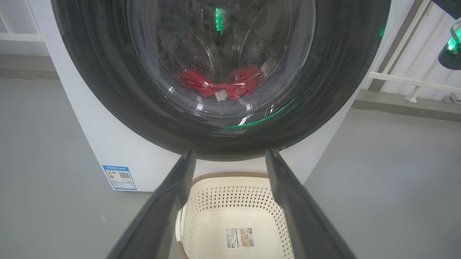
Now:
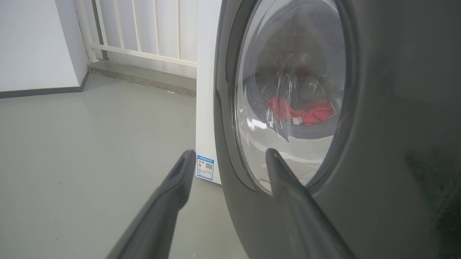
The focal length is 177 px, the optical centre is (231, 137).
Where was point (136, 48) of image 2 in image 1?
[5, 29]
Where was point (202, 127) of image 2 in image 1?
[92, 129]
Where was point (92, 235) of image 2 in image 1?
out of view
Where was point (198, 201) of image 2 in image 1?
[121, 224]
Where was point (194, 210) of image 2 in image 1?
[115, 237]
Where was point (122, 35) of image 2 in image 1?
out of view
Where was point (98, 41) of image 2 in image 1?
out of view
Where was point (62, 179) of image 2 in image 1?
out of view
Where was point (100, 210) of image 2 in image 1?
out of view
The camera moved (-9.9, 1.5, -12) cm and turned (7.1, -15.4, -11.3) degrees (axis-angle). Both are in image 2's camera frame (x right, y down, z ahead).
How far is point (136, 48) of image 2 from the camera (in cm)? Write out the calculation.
In image 1: (5, 29)
Lens distortion: too large to triangulate
Depth by eye: about 135.1 cm
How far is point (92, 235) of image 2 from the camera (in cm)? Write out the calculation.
In image 1: out of view, so can't triangulate
Depth by eye: about 47.1 cm
